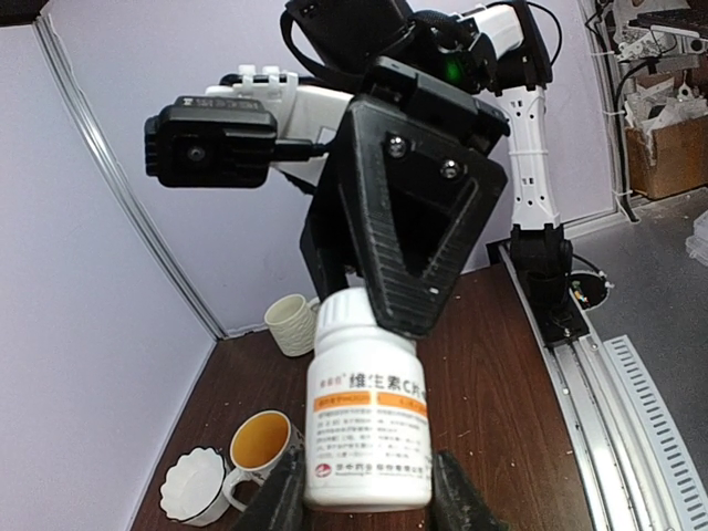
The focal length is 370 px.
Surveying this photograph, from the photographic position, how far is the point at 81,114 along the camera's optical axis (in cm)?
63.3

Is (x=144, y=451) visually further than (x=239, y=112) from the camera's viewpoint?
Yes

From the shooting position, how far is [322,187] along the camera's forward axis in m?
0.158

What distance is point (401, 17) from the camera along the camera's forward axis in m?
0.174

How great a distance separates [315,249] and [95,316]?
2.250 ft

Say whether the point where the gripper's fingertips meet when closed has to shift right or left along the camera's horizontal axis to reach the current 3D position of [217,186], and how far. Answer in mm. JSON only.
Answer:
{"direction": "left", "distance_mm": 65}

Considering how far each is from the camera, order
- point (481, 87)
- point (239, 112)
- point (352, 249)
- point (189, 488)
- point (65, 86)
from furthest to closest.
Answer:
point (65, 86), point (189, 488), point (481, 87), point (352, 249), point (239, 112)

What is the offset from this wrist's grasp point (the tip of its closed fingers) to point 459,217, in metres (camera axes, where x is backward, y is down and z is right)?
(-0.027, -0.073, 0.030)

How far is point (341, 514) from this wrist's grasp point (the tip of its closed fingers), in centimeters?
39.5

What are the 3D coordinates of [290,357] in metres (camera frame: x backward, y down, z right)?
(-0.718, 0.160, -0.147)

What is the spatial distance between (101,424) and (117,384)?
0.092m

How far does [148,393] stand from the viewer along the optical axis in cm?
66.8

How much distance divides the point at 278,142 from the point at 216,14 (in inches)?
24.91

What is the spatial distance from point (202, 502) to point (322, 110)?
0.576 meters

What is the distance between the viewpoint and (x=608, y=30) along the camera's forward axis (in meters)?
0.458

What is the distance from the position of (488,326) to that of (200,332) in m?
0.696

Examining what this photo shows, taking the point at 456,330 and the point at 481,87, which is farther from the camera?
the point at 456,330

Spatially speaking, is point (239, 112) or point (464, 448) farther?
point (464, 448)

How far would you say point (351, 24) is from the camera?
0.166 m

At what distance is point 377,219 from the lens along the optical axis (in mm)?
108

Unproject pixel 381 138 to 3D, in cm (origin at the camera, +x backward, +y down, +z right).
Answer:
(-11.9, -4.6, 0.6)

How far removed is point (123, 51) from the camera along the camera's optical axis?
0.578m

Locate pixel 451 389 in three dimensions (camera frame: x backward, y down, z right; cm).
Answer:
(-50.5, 16.1, 12.4)

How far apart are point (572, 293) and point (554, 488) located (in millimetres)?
326

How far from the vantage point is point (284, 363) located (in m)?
0.709

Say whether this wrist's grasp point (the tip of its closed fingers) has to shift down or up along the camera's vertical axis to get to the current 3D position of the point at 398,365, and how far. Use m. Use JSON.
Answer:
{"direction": "up", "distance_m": 0.031}

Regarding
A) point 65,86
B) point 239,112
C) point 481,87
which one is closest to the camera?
point 239,112
